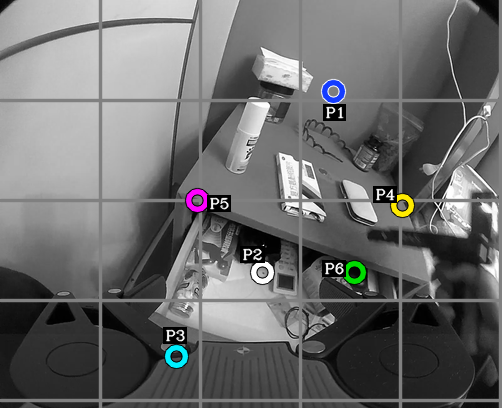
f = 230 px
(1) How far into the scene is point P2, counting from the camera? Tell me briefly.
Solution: The camera is 443 mm from point P2.
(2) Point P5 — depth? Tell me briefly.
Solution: 361 mm from the camera.
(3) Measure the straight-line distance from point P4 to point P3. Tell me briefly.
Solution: About 706 mm.
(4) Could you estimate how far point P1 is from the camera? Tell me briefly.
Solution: Looks like 560 mm.
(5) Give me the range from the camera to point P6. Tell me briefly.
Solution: The depth is 453 mm.
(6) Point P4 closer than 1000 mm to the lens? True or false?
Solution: true
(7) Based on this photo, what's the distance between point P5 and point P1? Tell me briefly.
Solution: My estimate is 519 mm.
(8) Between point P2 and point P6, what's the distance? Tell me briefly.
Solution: Roughly 195 mm.
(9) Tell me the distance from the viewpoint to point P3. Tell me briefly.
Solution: Around 59 mm.
